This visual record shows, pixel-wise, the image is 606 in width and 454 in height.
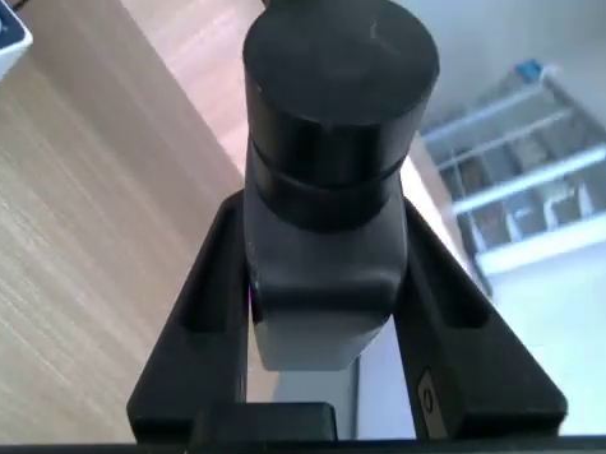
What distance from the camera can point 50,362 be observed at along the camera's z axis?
0.292 metres

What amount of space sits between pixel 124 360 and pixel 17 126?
8.56 inches

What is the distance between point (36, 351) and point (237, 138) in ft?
1.266

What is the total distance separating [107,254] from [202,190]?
18.4 centimetres

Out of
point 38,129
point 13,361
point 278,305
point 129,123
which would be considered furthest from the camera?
point 129,123

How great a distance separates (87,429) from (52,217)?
170mm

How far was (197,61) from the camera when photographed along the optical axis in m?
0.542

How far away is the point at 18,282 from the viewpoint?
0.290m

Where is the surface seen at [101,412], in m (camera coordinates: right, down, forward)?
(-0.158, 0.146, 0.316)

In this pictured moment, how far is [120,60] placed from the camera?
47.6 centimetres

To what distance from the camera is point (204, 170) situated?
1.815ft

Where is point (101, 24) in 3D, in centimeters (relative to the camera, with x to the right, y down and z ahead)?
(-23.4, -23.5, 46.6)

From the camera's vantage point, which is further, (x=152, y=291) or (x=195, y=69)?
(x=195, y=69)

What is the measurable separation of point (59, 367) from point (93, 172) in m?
0.183

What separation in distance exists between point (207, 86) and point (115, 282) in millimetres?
309

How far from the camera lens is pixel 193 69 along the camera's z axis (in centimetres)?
54.9

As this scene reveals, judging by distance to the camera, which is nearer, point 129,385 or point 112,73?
point 129,385

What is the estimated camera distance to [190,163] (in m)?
0.529

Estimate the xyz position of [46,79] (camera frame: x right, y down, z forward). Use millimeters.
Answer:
(-241, -139, 374)

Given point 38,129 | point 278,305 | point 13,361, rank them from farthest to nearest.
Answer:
point 38,129 > point 13,361 > point 278,305

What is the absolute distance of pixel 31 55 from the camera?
36.5 centimetres

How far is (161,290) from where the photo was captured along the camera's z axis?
0.416 metres
